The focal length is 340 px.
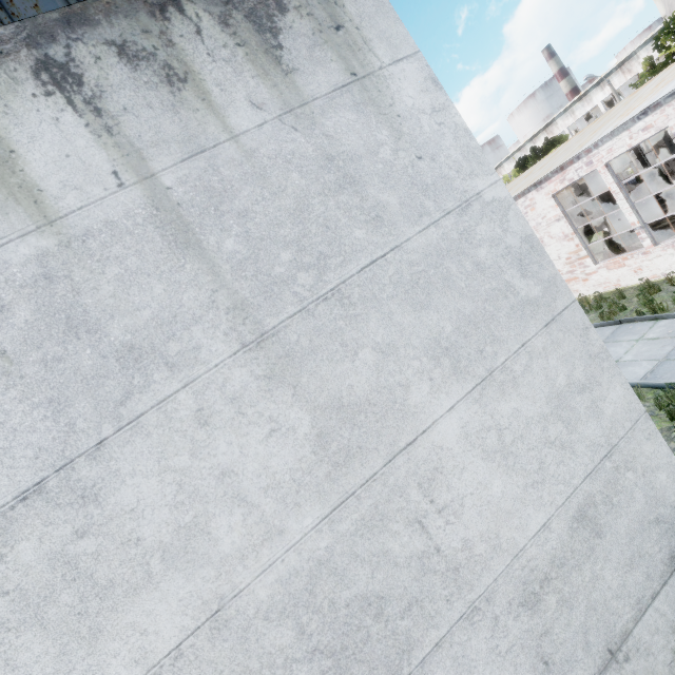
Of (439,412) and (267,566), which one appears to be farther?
(439,412)

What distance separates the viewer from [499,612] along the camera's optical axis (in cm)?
275

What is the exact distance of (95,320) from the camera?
2242 mm

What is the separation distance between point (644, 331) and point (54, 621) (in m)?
12.5

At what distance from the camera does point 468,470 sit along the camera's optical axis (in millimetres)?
2805

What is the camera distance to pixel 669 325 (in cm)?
881

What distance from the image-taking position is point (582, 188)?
47.5ft

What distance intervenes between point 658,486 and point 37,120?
6.01 m

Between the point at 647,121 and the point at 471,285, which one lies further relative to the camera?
the point at 647,121

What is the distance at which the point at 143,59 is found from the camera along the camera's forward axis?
2.49m

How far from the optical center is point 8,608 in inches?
78.2

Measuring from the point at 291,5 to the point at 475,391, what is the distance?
11.8 ft

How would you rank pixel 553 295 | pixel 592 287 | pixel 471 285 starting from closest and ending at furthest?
pixel 471 285, pixel 553 295, pixel 592 287

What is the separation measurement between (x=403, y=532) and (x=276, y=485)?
3.49 ft

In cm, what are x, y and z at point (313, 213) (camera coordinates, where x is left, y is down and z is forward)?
(19, -99, 269)

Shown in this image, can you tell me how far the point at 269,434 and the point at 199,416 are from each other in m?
0.50

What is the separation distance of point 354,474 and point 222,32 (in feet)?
11.8

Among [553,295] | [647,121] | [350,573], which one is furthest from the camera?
[647,121]

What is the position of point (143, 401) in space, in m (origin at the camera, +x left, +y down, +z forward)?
(1.30, 0.43, 2.27)

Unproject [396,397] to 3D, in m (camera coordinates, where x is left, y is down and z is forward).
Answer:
(-0.47, 0.48, 2.71)

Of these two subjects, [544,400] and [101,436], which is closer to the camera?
[101,436]

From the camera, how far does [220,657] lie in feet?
7.31

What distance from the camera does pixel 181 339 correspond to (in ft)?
7.75
